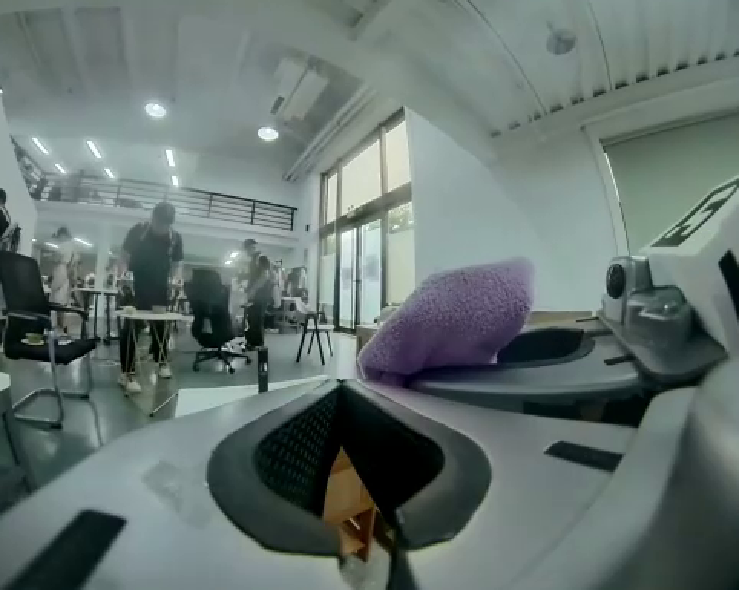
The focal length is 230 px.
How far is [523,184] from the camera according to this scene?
199.3 centimetres

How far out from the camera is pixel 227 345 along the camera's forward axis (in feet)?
7.550

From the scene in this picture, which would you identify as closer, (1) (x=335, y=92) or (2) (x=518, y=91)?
(2) (x=518, y=91)

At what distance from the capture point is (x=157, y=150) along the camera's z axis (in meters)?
3.349

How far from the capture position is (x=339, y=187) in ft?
16.564

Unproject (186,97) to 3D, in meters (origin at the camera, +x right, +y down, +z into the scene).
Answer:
(-3.493, -3.840, 2.675)

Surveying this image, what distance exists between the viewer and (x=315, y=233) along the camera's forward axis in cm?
561.8

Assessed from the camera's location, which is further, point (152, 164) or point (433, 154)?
point (152, 164)

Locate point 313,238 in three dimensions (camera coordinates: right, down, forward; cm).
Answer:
(-140.9, -143.8, 562.1)

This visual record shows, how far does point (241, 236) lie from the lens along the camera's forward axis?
5089mm

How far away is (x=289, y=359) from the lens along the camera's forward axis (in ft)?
9.189

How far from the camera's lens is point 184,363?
2012mm

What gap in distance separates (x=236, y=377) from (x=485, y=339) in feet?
7.990

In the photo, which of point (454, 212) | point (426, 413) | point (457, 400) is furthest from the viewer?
point (454, 212)

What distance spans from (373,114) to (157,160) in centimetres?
505.3

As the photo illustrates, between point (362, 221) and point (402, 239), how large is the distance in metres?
1.118

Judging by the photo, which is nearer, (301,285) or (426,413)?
(426,413)

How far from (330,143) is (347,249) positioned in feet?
8.174

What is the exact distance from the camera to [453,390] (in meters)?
0.097

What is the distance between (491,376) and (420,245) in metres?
3.118

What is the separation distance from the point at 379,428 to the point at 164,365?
2.453m

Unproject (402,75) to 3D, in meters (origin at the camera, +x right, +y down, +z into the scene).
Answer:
(0.289, -1.524, 1.222)

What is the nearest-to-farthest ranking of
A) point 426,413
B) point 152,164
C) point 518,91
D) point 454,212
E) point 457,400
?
point 426,413, point 457,400, point 518,91, point 454,212, point 152,164
